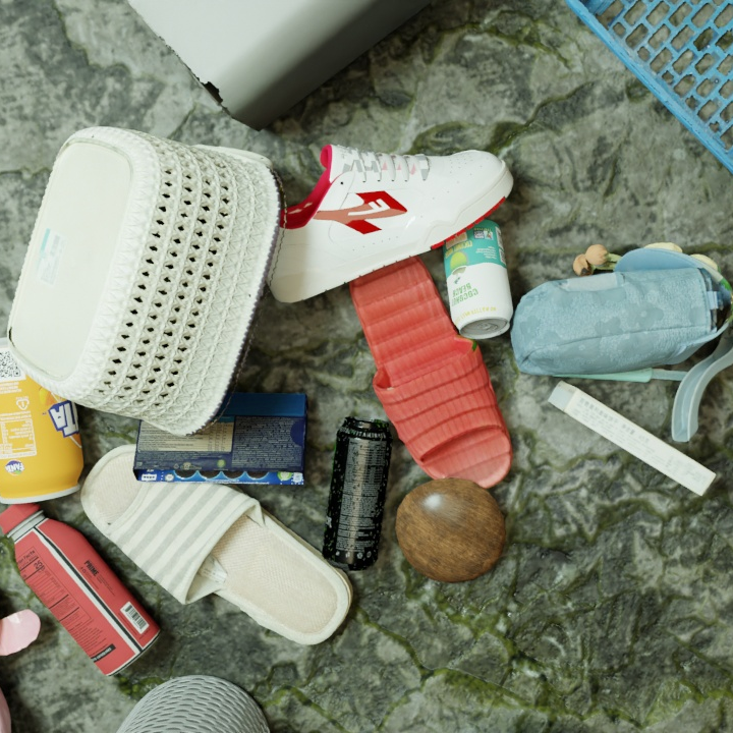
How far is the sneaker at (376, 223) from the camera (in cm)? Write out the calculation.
Edges: (270, 273), (512, 176)
Physical size across the view ≈ 22.7 cm
Size in the image = √((512 - 270)² + (273 - 176)²) = 261 px
Focal length ≈ 930 px
Depth = focal length · physical size / size in the image = 930 · 22.7 / 261 = 80.9 cm
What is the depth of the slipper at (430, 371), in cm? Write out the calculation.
Edges: (403, 260), (485, 488)
Physical size across the view ≈ 22.2 cm
Size in the image = √((485 - 403)² + (488 - 260)²) = 242 px
Depth = focal length · physical size / size in the image = 930 · 22.2 / 242 = 85.3 cm
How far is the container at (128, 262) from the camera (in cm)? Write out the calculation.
Edges: (183, 143), (105, 413)
Physical size across the view ≈ 22.8 cm
Size in the image = √((183 - 105)² + (413 - 143)²) = 281 px
Depth = focal length · physical size / size in the image = 930 · 22.8 / 281 = 75.5 cm
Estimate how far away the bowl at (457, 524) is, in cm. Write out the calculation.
Edges: (395, 530), (505, 530)
Physical size across the view ≈ 10.3 cm
Size in the image = 505 - 395 = 110 px
Depth = focal length · physical size / size in the image = 930 · 10.3 / 110 = 87.1 cm
